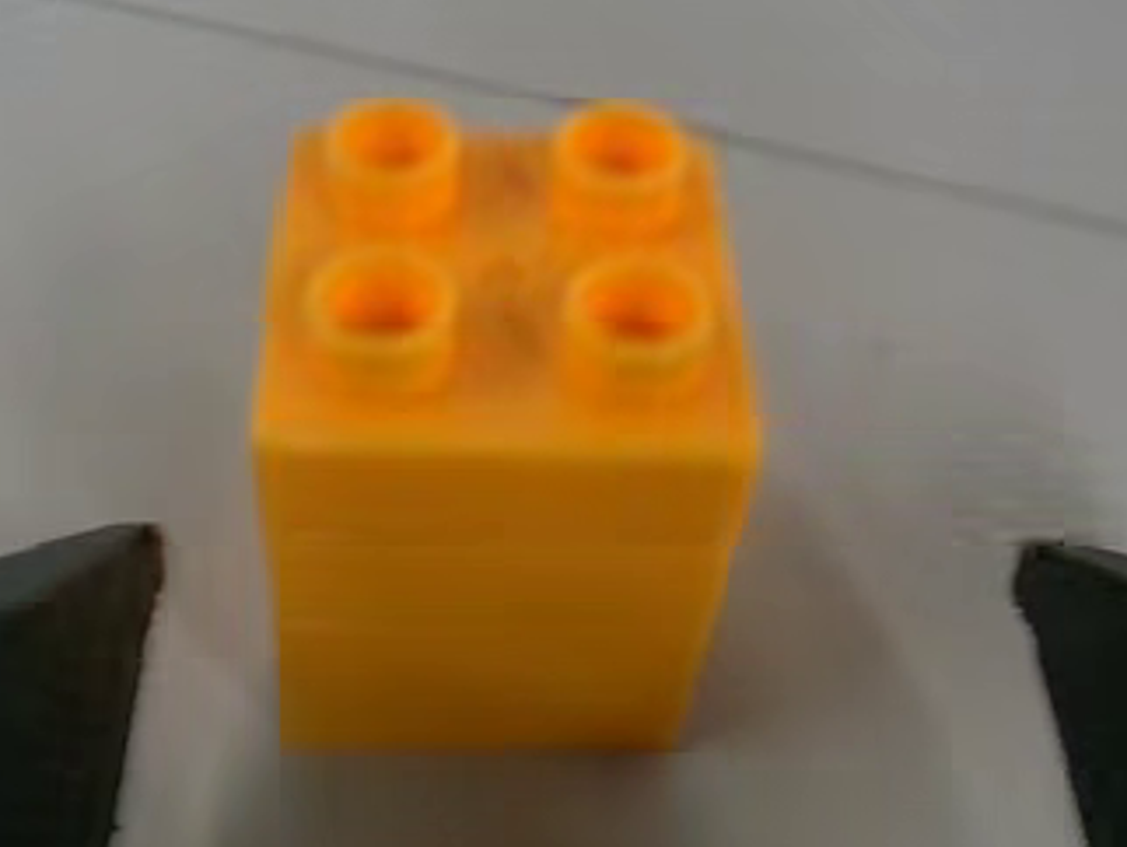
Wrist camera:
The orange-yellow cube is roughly 3 centimeters across.
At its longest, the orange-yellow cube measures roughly 5 centimeters.
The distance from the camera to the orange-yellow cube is 9 centimeters.
